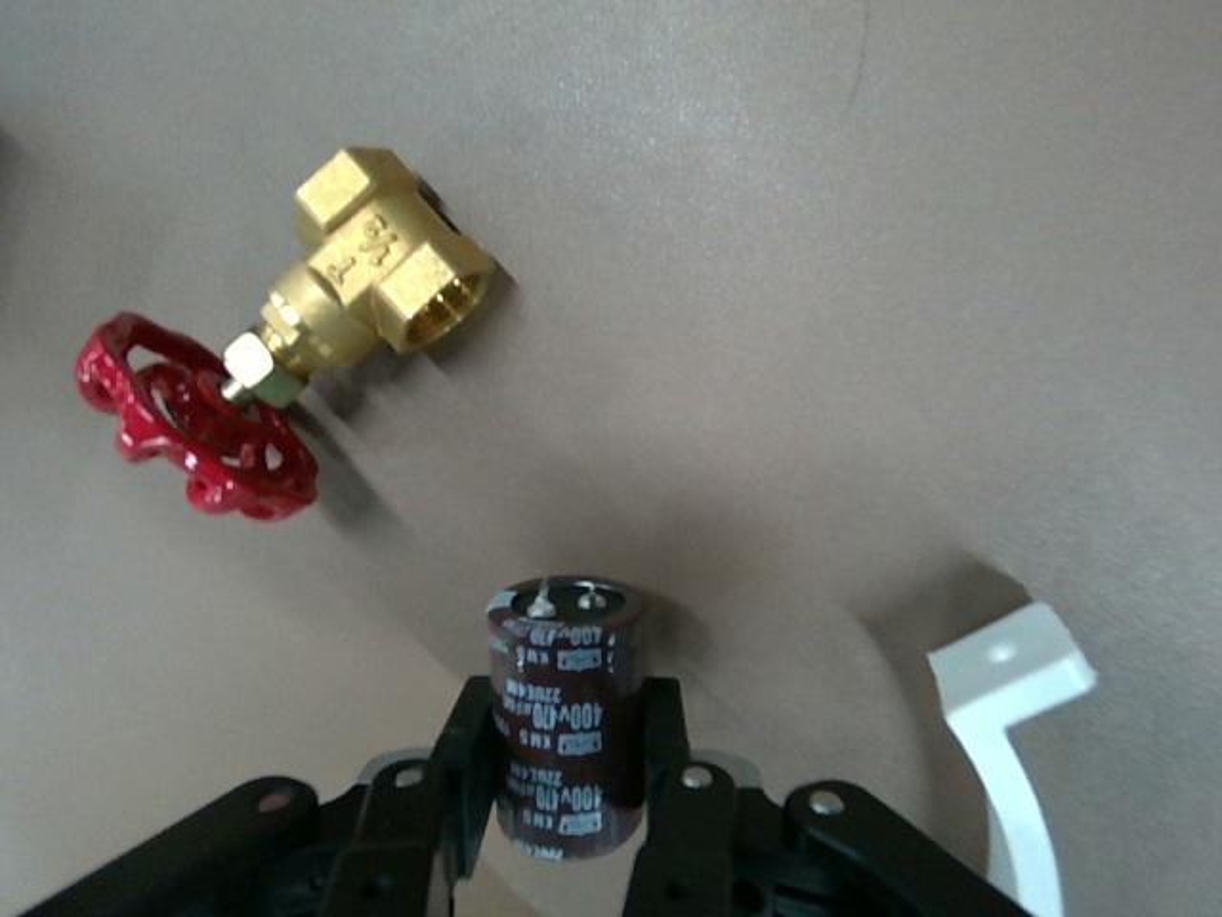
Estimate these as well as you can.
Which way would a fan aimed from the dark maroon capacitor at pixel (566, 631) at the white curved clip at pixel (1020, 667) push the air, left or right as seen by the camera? right
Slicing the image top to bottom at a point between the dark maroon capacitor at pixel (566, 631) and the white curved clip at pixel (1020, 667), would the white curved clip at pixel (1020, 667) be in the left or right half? right
